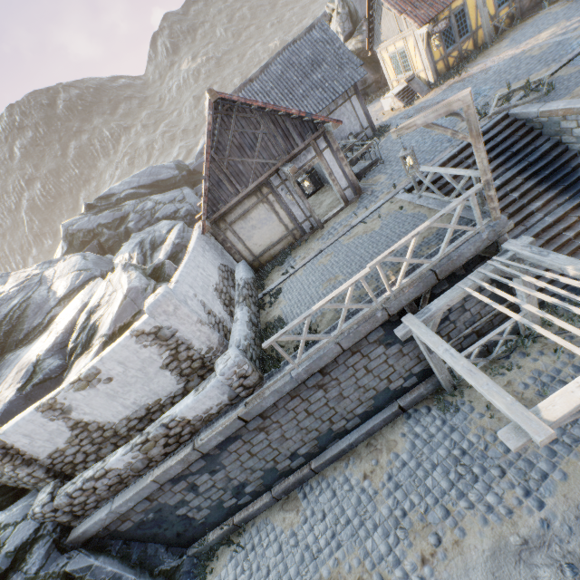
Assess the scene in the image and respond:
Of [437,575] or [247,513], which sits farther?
[247,513]

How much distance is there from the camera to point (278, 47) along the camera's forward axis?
6956cm

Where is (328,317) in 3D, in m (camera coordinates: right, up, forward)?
(1.06, -0.76, 7.95)

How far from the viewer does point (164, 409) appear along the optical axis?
8281 mm

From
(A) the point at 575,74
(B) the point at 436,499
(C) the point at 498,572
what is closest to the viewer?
(C) the point at 498,572

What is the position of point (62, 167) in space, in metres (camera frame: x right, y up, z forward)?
(-60.86, 32.92, 77.75)

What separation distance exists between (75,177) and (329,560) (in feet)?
321

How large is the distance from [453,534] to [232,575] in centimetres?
603

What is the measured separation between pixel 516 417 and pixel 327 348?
379cm

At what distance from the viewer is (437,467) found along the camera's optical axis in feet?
23.1

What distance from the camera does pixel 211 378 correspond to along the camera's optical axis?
7.37 meters

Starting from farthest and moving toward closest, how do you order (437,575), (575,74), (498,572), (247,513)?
(575,74) > (247,513) > (437,575) > (498,572)

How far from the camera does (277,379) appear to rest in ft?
24.1

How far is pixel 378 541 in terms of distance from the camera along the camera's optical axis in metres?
6.70

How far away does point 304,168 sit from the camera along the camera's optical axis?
1102 centimetres

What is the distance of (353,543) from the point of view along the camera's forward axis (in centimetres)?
694

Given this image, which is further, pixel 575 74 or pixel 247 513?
pixel 575 74

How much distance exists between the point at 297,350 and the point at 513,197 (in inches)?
328

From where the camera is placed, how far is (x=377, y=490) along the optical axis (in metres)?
7.41

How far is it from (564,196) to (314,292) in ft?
26.4

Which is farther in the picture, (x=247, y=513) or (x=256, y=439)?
(x=247, y=513)

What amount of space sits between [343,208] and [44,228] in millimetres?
89177

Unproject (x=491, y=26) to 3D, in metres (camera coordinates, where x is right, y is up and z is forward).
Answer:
(10.84, 14.15, 15.59)
